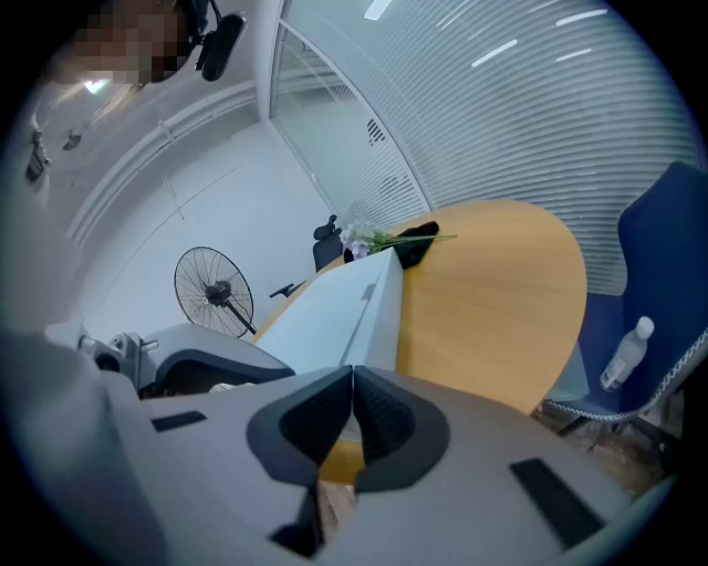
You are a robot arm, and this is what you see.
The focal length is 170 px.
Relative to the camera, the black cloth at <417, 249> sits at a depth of 36.2 centimeters.
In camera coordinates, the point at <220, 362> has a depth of 8.2 centimeters.
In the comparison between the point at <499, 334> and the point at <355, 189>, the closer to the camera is the point at <499, 334>.
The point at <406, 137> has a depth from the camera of 59.1 centimeters.
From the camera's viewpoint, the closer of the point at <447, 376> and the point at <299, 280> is the point at <447, 376>.
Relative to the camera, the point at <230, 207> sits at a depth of 142.1 centimeters.
